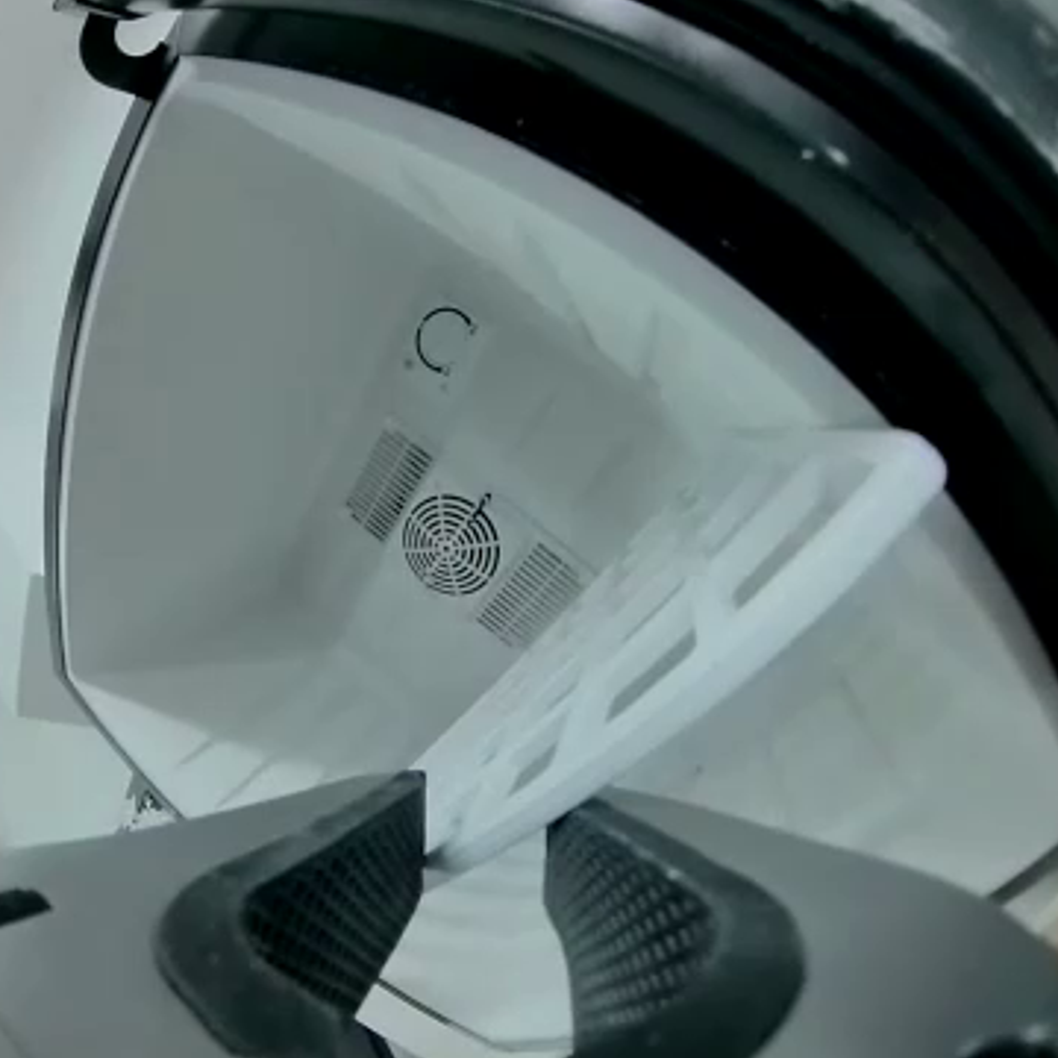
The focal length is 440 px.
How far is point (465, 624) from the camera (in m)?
0.356
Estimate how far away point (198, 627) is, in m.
0.330
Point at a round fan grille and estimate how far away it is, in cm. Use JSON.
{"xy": [451, 542], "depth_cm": 33.4}
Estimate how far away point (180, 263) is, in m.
0.141
